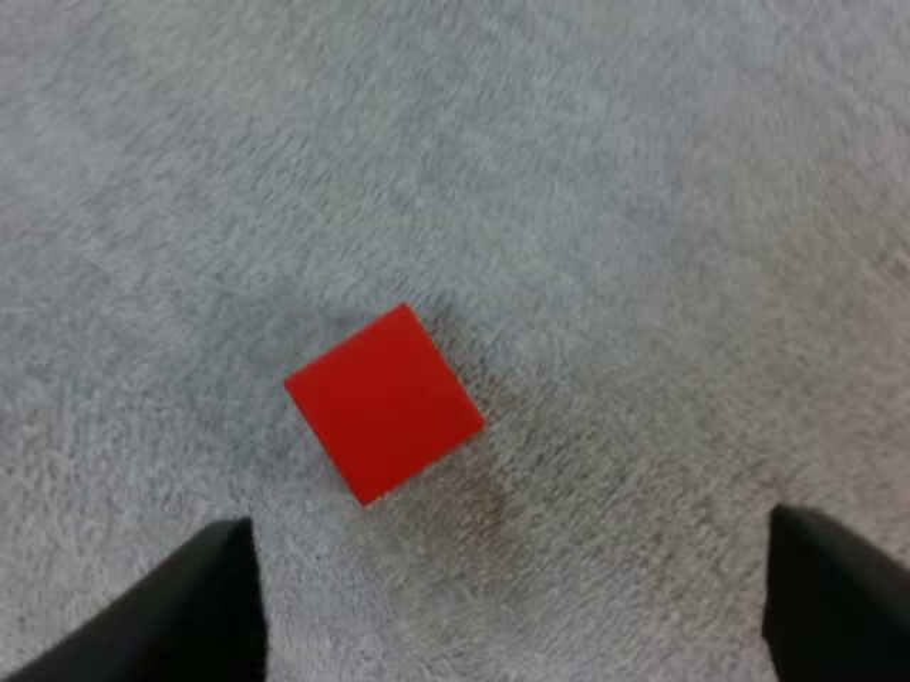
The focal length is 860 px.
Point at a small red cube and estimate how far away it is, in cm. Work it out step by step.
Location: (384, 404)
Opposite edges: (344, 342), (424, 465)
Apparent size = sqrt((424 - 344)^2 + (465 - 342)^2) = 147 px
Real size ≈ 4.0 cm
Depth = focal length * real size / apparent size = 860 * 4.0 / 147 = 23.4 cm
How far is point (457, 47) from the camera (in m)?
0.281
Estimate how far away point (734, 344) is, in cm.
27.0
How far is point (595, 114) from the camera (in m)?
0.278
